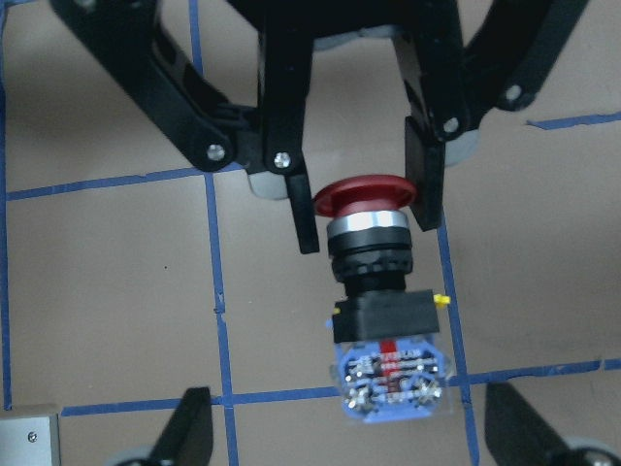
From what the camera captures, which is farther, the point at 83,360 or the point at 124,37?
the point at 83,360

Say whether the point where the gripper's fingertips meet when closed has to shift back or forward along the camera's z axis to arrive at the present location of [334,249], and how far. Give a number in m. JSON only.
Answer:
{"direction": "forward", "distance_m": 0.021}

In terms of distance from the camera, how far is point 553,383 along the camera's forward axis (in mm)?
439

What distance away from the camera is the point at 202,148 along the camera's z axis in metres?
0.135

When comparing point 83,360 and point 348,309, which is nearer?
point 348,309

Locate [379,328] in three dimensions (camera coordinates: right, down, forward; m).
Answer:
(0.025, 0.036, 0.170)

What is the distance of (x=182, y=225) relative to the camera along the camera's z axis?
49.5 cm

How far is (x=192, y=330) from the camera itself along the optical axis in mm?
482

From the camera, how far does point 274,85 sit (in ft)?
0.402

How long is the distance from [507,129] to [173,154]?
361 millimetres

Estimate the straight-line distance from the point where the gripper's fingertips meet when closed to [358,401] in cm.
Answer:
1.8

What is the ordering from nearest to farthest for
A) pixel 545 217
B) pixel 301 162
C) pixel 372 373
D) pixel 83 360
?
pixel 301 162 → pixel 372 373 → pixel 545 217 → pixel 83 360

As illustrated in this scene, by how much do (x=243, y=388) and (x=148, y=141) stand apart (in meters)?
0.291

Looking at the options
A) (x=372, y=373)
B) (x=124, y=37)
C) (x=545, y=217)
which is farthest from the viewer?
(x=545, y=217)

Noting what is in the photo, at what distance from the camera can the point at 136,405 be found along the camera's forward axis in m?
0.480

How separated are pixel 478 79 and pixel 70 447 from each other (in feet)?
1.769

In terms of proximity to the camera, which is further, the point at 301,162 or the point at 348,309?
the point at 348,309

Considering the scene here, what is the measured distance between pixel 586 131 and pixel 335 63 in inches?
10.64

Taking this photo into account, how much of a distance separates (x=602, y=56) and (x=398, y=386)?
464 mm

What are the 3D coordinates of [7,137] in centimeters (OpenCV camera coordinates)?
(-35.9, -11.2, 52.7)

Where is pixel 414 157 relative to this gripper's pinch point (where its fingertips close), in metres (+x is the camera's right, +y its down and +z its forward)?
(0.027, -0.086, 0.009)

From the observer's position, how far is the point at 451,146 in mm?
154

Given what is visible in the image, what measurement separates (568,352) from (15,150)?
0.640m

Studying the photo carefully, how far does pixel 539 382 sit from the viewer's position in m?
0.440

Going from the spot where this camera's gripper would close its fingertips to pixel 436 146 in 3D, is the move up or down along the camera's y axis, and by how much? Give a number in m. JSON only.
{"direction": "up", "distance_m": 0.087}

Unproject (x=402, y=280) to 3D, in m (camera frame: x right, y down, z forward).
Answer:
(0.035, 0.018, 0.177)

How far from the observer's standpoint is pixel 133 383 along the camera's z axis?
483 mm
